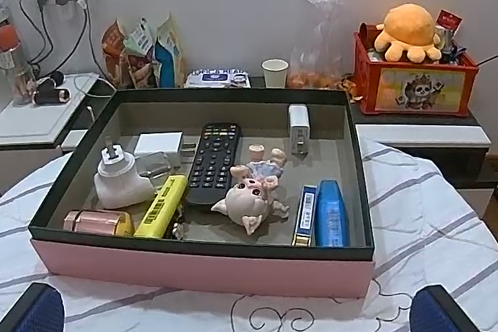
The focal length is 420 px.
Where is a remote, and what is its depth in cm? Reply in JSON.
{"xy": [213, 163], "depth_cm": 42.9}
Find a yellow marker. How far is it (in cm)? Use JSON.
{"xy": [163, 207], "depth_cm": 37.1}
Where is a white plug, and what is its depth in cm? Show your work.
Position in the image: (119, 180)
Edge pixels: (111, 144), (129, 205)
Span in pixels = sqrt((129 - 111)^2 + (205 - 144)^2) = 64 px
Actual span ≈ 6.2 cm
Distance = focal length * actual span / span in pixels = 420 * 6.2 / 64 = 40.7 cm
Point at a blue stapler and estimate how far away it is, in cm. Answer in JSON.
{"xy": [331, 215], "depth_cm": 36.2}
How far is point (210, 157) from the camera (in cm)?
44.1
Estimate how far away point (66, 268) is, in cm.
34.2
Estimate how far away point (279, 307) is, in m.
0.32
